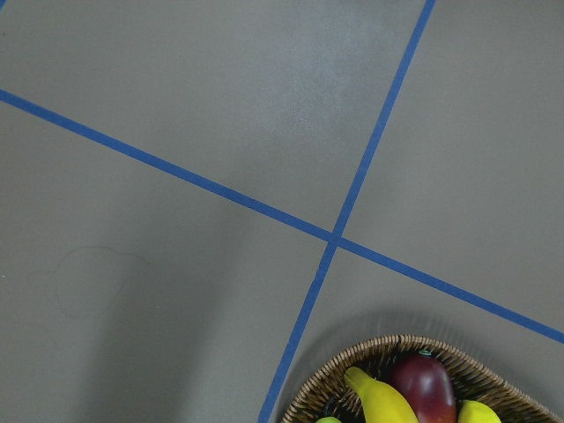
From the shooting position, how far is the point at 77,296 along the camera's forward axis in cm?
37.1

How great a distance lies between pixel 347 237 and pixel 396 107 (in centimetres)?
14.7

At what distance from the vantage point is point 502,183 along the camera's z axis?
42.8 cm

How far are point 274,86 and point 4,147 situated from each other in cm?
26.5

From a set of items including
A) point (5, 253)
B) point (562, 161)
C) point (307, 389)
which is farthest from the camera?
point (562, 161)

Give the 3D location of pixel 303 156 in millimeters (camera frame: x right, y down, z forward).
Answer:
(22, -54, 410)

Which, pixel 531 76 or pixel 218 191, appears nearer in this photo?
pixel 218 191

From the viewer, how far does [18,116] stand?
0.386 metres

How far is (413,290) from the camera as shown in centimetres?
40.3

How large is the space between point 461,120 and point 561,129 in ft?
0.382

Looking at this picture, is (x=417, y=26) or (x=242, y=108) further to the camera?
(x=417, y=26)

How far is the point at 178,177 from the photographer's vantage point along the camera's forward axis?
395mm

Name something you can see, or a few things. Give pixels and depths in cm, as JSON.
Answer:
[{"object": "basket", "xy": [397, 345], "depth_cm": 35.8}, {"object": "dark red fruit", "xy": [426, 388], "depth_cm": 32.9}]

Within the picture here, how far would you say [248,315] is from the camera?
38.4 cm

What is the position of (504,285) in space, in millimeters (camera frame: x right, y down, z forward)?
(226, 76, 413)

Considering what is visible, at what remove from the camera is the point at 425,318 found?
400 millimetres

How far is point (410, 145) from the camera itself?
42.3cm

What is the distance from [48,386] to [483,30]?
0.566 meters
